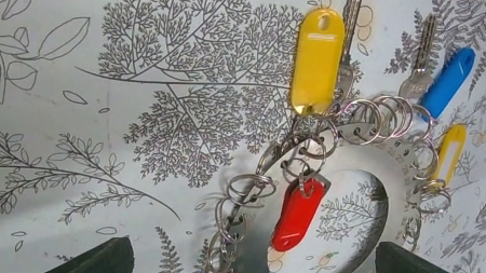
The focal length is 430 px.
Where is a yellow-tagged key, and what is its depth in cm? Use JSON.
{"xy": [321, 38], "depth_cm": 18.8}
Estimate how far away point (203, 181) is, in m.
0.20
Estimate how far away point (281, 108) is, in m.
0.20
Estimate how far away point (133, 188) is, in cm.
18.0
